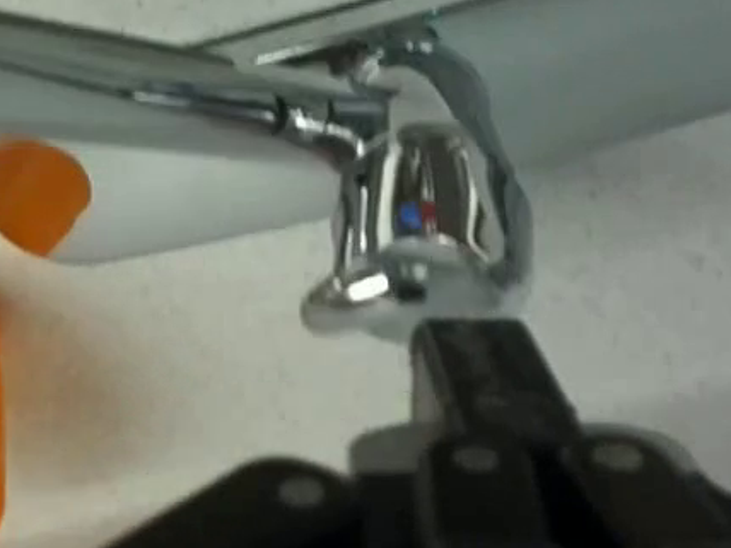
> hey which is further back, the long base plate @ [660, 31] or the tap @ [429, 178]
The more distant is the long base plate.
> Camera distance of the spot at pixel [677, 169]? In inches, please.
I'd estimate 15.5 in.
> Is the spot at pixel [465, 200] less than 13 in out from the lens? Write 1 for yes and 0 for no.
1
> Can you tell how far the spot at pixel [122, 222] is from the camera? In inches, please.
I'd say 14.4 in.
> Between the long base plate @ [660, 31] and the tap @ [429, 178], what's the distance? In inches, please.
Approximately 5.5 in.
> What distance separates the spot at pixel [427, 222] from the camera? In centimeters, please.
Looks like 22.9 cm.
